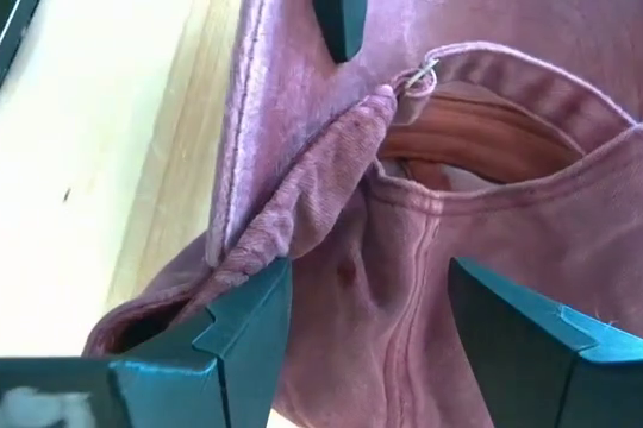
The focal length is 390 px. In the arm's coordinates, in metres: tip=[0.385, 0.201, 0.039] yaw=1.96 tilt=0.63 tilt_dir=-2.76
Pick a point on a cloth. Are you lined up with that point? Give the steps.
Cloth: pixel (547, 182)
Spot straight below the gripper: (375, 284)
Error right in the image ≈ 0.055 m
Error up in the image ≈ 0.032 m
Image right, in the arm's axes = (cos(yaw), sin(yaw)) = (cos(1.96), sin(1.96)) = (-0.379, 0.925)
Image up, in the arm's axes = (-sin(yaw), cos(yaw)) = (-0.925, -0.379)
Move = error right * image right + error up * image up = 0.055 * (-0.379, 0.925) + 0.032 * (-0.925, -0.379) = (-0.050, 0.039) m
New position = tip + move = (0.385, 0.201) + (-0.050, 0.039) = (0.335, 0.240) m
Length of the move = sqrt((-0.050)^2 + 0.039^2) = 0.063 m
Lined up (within 0.02 m)? 0.063 >= 0.02, so no
